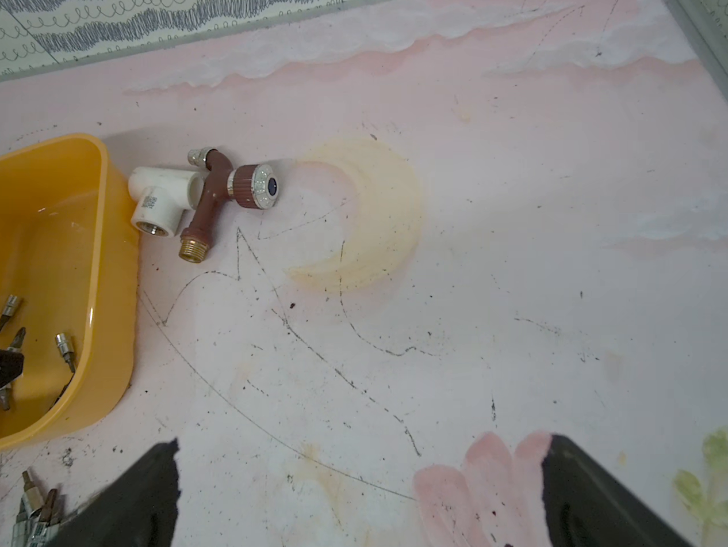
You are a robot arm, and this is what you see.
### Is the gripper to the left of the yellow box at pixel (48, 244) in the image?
no

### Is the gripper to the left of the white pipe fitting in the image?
no

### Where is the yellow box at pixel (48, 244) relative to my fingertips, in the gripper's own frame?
left by 30.9 cm, down by 9.0 cm, forward by 27.6 cm

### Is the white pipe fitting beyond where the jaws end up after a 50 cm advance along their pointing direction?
no

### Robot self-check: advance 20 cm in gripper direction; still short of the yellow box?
yes

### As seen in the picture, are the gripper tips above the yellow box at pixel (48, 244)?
no

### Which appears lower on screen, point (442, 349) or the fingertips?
the fingertips

